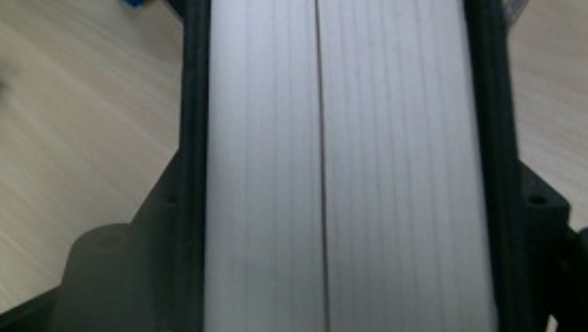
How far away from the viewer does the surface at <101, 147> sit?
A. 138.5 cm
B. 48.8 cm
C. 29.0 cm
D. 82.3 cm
C. 29.0 cm
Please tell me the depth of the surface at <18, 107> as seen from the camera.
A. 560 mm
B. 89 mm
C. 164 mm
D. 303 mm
D. 303 mm
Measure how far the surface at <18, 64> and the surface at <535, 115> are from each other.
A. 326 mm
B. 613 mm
A. 326 mm
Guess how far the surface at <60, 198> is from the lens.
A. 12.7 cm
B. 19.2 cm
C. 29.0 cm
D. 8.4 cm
C. 29.0 cm
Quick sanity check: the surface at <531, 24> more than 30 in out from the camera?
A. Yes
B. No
B. No
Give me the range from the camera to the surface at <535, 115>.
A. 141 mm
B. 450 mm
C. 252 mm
C. 252 mm
